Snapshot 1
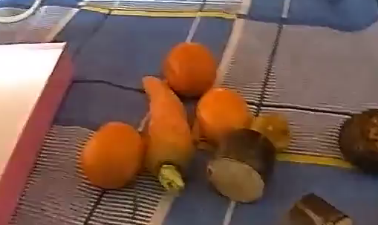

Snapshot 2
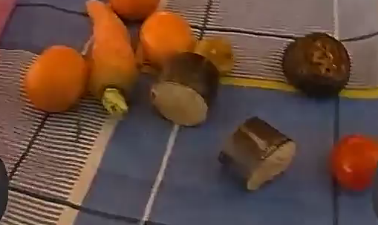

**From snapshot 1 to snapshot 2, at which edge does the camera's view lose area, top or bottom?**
Top.

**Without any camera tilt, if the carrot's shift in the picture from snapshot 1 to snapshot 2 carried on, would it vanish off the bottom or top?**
Top.

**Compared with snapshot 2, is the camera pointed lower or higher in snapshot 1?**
Higher.

